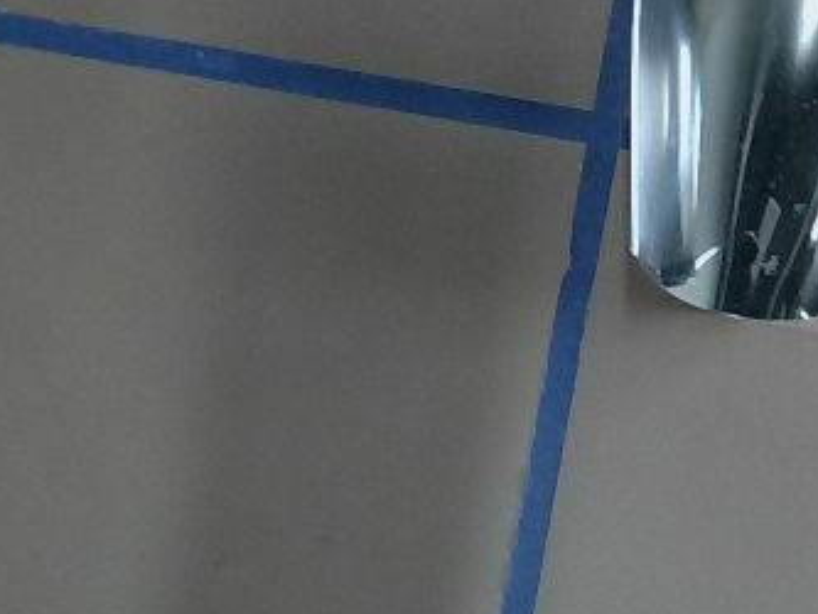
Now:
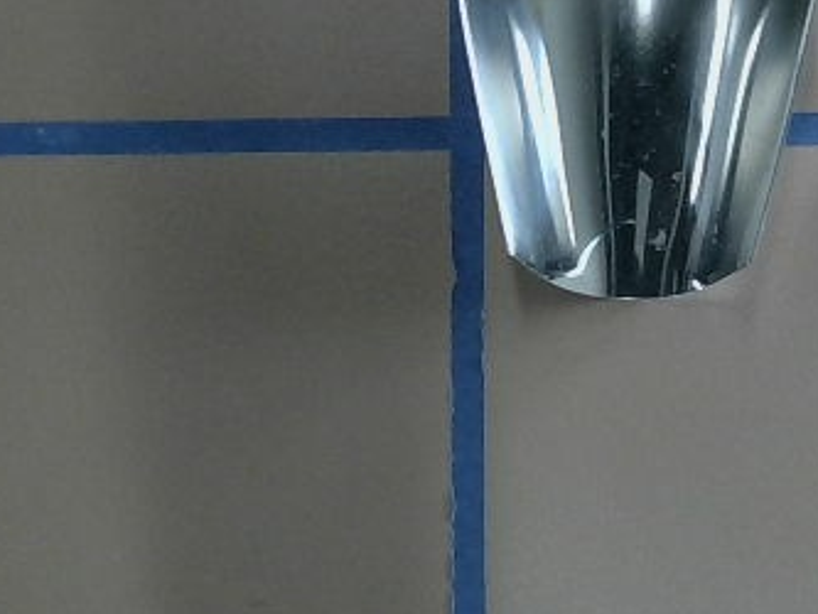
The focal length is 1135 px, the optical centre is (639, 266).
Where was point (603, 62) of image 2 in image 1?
[755, 87]
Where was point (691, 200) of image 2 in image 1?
[814, 233]
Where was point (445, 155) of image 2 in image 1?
[581, 148]
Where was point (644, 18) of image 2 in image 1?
[803, 51]
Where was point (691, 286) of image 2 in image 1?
[798, 315]
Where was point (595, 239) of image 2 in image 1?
[711, 253]
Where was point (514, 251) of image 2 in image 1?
[637, 251]
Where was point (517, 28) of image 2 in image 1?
[681, 40]
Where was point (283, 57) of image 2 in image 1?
[444, 25]
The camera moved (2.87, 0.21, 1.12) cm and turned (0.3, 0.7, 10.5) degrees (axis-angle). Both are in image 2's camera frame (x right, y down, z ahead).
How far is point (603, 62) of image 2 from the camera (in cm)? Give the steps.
Match in image 1: (755, 87)
Lens distortion: small
With the camera's turn undone = (755, 87) rotated by (-0.3, -0.7, -10.5) degrees = (707, 76)
Disparity in x = 707 - 603 = 104 px
Pixels from centre = 707 - 639 = 68 px
Depth = (focal length * move right - pixels from centre * move ahead) / disparity = (1135 * 2.87 - 68 * 1.12) / 104 = (3257.45 - 76.16) / 104 = 3181.29 / 104 = 30.6 cm
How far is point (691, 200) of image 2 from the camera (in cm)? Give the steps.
Match in image 1: (814, 233)
Lens distortion: small
With the camera's turn undone = (814, 233) rotated by (-0.3, -0.7, -10.5) degrees = (791, 209)
Disparity in x = 791 - 691 = 100 px
Pixels from centre = 791 - 639 = 152 px
Depth = (focal length * move right - pixels from centre * move ahead) / disparity = (1135 * 2.87 - 152 * 1.12) / 100 = (3257.45 - 170.24) / 100 = 3087.21 / 100 = 30.9 cm
